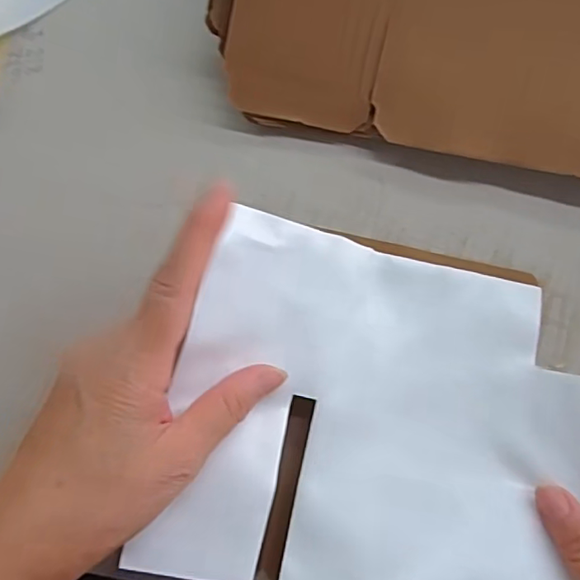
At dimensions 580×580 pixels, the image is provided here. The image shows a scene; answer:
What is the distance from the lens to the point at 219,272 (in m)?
0.266

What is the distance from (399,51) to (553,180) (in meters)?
0.111

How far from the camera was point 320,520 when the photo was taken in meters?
0.271

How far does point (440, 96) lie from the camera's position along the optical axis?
28.5 centimetres

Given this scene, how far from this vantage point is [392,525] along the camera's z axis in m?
0.269

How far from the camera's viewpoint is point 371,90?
0.942 feet

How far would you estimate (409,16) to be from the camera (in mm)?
274

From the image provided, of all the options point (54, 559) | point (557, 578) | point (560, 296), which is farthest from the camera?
point (560, 296)

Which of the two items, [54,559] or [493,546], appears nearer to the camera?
[54,559]

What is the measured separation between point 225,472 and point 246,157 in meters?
0.167

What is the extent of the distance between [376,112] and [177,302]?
0.153 metres

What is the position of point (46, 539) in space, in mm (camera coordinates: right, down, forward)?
(-90, 93, 210)

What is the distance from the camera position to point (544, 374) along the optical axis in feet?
0.928

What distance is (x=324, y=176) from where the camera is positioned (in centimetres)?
30.9

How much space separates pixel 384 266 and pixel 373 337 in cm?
4.0

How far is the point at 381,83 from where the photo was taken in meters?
0.286

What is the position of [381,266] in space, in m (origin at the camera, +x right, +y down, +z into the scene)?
(0.051, -0.013, 0.297)

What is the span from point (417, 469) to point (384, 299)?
0.296 feet

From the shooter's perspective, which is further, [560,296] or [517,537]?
[560,296]

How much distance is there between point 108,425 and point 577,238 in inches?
10.42

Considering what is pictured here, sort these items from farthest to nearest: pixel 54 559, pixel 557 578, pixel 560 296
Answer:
pixel 560 296
pixel 557 578
pixel 54 559

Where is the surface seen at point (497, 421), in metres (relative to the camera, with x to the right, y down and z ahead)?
(0.110, 0.069, 0.283)

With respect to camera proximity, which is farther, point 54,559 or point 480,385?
point 480,385
